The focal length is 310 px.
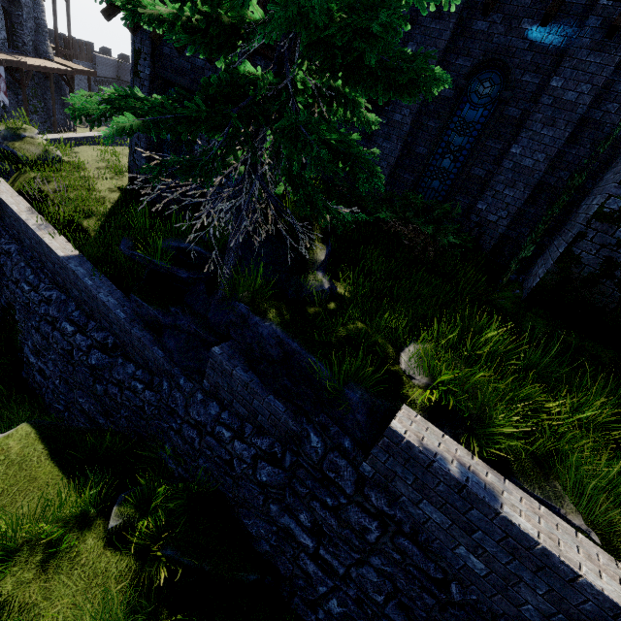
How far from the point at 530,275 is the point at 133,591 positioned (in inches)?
386

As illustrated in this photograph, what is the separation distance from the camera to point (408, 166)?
9.80 meters

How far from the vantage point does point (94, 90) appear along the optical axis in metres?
45.7

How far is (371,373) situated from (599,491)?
2911mm

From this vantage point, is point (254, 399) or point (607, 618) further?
point (254, 399)

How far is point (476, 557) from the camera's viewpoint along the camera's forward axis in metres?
3.45

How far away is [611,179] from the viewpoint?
18.9 feet

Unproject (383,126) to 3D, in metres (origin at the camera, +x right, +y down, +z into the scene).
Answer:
(2.29, -5.75, 9.70)

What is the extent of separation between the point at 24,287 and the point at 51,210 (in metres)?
2.63

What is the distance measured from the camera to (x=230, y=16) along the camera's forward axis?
12.8 feet

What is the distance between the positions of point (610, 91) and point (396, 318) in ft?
24.4

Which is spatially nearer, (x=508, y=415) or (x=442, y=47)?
(x=508, y=415)

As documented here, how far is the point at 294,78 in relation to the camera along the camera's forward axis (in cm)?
426

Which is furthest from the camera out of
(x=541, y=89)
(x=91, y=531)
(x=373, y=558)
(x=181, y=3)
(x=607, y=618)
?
(x=541, y=89)

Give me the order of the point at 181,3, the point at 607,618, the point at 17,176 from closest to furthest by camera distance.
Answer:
the point at 607,618
the point at 181,3
the point at 17,176

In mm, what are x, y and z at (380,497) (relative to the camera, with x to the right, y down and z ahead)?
(892, 2369, 3938)

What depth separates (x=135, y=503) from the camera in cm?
496

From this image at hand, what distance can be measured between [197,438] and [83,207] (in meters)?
9.29

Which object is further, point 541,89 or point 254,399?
point 541,89

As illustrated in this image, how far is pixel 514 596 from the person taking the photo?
3.31 metres

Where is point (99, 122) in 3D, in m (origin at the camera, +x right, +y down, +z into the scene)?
(-2.50, -2.22, 3.68)

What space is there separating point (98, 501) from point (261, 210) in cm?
579

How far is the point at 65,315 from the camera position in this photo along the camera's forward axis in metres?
8.04
